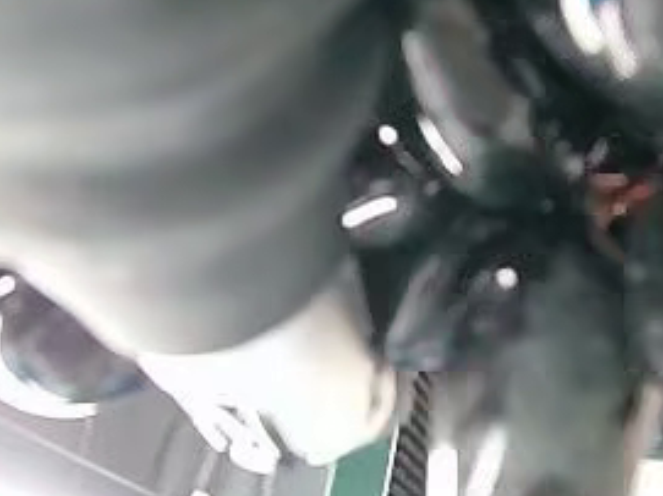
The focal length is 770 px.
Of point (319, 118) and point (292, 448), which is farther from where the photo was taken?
point (292, 448)

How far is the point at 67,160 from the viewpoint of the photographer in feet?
0.23

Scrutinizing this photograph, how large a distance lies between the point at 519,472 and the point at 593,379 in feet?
0.05

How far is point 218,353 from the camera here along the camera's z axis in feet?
0.28

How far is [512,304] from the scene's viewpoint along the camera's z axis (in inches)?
3.31

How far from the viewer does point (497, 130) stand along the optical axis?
7.9cm

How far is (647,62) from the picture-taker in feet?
0.22

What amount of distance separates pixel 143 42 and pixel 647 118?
45 millimetres

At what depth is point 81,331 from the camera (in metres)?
0.10

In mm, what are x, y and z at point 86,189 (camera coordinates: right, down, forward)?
(-21, -5, 71)

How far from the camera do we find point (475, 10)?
0.07 m

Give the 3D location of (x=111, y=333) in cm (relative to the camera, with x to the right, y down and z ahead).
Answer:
(-2.3, 0.9, 8.5)

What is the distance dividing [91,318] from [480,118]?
0.04 m

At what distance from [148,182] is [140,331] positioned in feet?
0.07

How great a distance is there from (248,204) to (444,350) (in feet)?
0.10

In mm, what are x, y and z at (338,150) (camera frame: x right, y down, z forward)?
(1, -10, 77)

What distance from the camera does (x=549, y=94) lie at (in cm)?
7.8

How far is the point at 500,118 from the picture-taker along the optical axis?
0.08m

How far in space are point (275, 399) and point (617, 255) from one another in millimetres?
44

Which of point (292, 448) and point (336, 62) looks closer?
point (336, 62)
